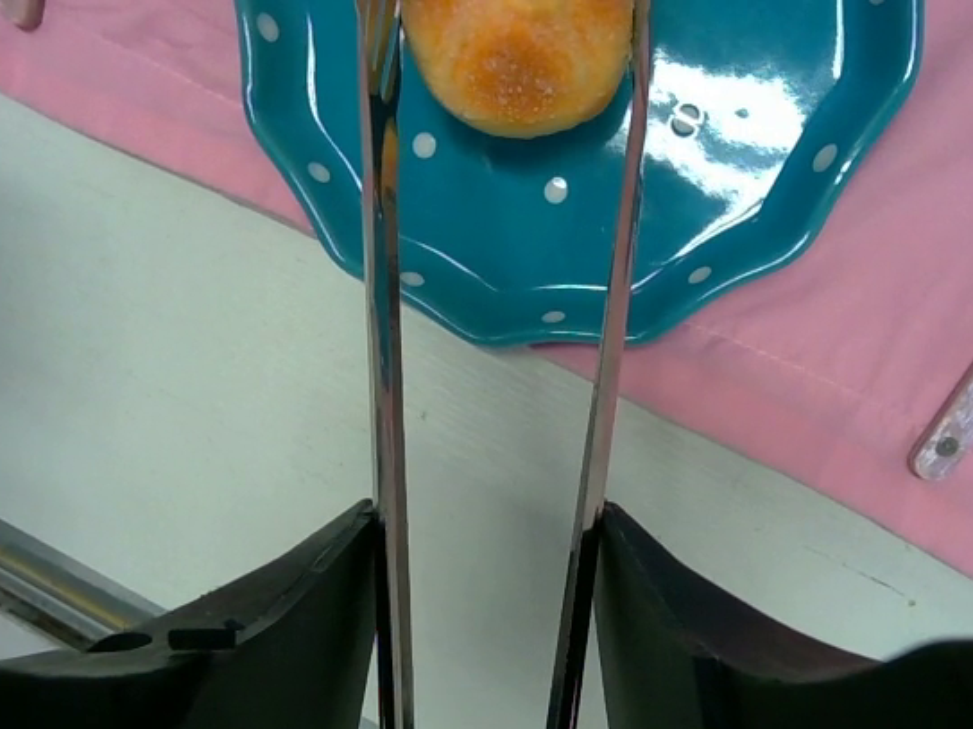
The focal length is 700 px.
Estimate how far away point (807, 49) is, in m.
0.196
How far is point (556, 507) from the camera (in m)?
0.256
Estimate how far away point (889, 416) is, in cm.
22.3
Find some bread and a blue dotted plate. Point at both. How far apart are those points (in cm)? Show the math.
Bread: pixel (520, 67), depth ~ 17.6 cm
Blue dotted plate: pixel (774, 94), depth ~ 20.1 cm
Offset in the image plane ~ 7.4 cm
Depth offset = 20.1 - 17.6 = 2.5 cm
Distance = sqrt(offset in the image plane**2 + depth offset**2) = sqrt(7.4**2 + 2.5**2) = 7.8 cm
